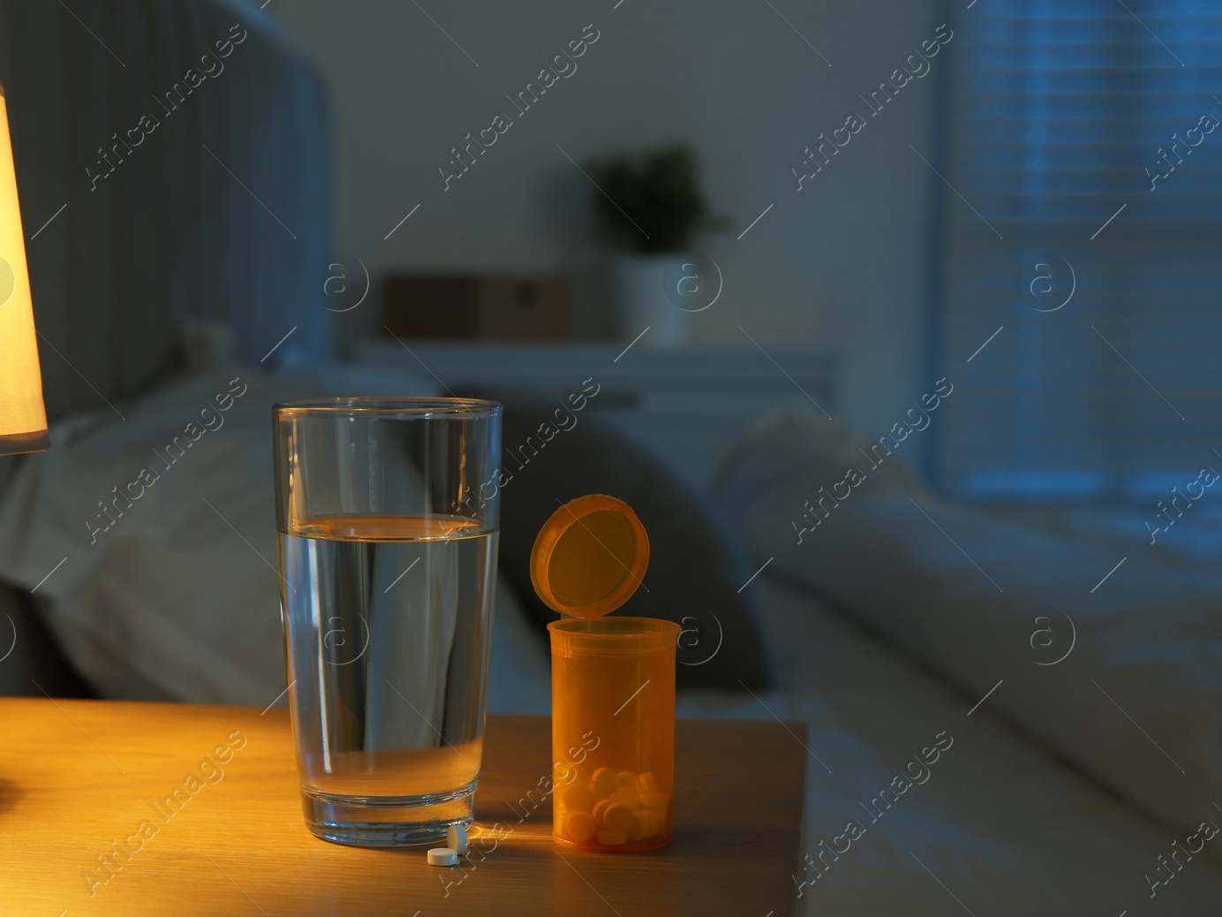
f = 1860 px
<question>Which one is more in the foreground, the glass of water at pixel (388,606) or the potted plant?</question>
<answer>Of the glass of water at pixel (388,606) and the potted plant, the one in front from the camera's view is the glass of water.</answer>
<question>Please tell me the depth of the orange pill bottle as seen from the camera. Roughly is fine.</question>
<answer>The distance from the camera to the orange pill bottle comes out to 63 cm.</answer>
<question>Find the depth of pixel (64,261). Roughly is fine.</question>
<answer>From the lens, pixel (64,261) is about 116 cm away.</answer>
